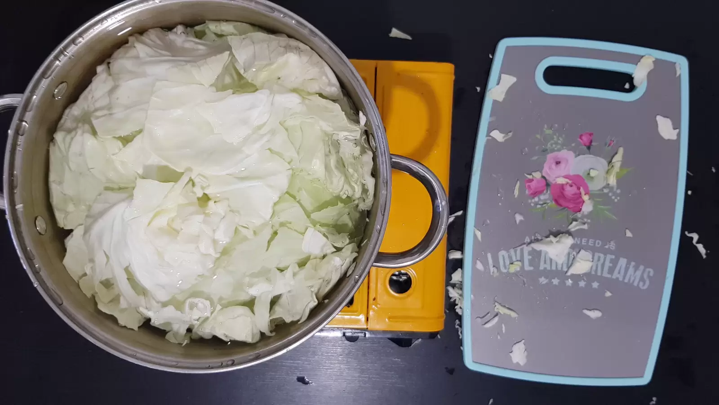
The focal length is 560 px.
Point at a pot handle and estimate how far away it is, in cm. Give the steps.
Pixel: (433, 224)
Endpoints: (410, 264), (426, 166)
Apparent size = √((426 − 410)² + (264 − 166)²) = 99 px
True size ≈ 8.0 cm
Distance from the camera = focal length × true size / apparent size = 560 × 8.0 / 99 = 45.3 cm
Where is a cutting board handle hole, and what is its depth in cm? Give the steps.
Pixel: (588, 78)
Endpoints: (542, 74), (633, 83)
Apparent size = √((633 − 542)² + (83 − 74)²) = 91 px
True size ≈ 10.3 cm
Distance from the camera = focal length × true size / apparent size = 560 × 10.3 / 91 = 63.4 cm
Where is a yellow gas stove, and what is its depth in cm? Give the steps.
Pixel: (410, 202)
Endpoints: (393, 336), (419, 62)
Apparent size = √((419 − 393)² + (336 − 62)²) = 275 px
True size ≈ 26.4 cm
Distance from the camera = focal length × true size / apparent size = 560 × 26.4 / 275 = 53.8 cm
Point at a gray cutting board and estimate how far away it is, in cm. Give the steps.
Pixel: (609, 217)
Endpoints: (557, 381), (595, 41)
Apparent size = √((595 − 557)² + (381 − 41)²) = 342 px
True size ≈ 37.1 cm
Distance from the camera = focal length × true size / apparent size = 560 × 37.1 / 342 = 60.7 cm
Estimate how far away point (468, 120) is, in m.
0.613
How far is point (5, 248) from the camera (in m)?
0.583
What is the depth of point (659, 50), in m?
0.626
